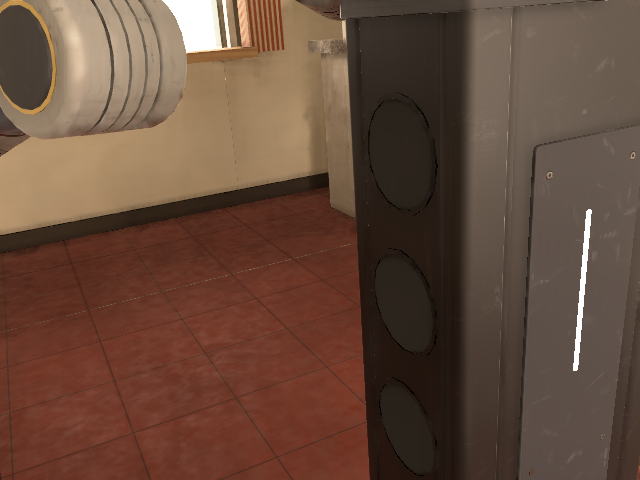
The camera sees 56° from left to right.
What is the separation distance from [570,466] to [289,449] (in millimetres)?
1254

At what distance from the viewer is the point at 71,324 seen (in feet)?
7.55

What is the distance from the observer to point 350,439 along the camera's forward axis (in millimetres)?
1565

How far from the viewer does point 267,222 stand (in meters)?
3.31

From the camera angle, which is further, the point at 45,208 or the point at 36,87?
the point at 45,208

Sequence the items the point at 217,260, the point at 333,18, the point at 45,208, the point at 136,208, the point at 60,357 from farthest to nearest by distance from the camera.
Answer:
the point at 136,208 → the point at 45,208 → the point at 217,260 → the point at 60,357 → the point at 333,18

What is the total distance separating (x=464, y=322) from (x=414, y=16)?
151 mm

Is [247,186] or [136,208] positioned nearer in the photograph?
[136,208]

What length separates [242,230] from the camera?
321.0 cm

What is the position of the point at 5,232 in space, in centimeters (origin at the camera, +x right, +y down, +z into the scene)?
(-162.8, -3.9, 313.4)

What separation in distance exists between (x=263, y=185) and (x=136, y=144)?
79.1cm

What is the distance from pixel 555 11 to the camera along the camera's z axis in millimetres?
274

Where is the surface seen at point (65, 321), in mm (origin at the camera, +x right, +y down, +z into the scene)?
(-979, 314, 2330)

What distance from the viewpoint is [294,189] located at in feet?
12.51

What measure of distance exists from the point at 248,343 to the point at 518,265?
1828 mm

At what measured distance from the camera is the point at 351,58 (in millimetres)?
345

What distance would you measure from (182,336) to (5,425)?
2.028 feet

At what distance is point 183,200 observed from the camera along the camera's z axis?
3.51 m

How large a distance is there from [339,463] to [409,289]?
1254 mm

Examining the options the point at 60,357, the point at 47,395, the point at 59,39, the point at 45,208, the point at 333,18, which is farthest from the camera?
the point at 45,208

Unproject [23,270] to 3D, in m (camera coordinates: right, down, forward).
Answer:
(-1.409, 0.145, 2.877)

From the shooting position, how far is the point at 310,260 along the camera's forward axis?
2.74 m

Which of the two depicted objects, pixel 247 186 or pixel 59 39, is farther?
pixel 247 186
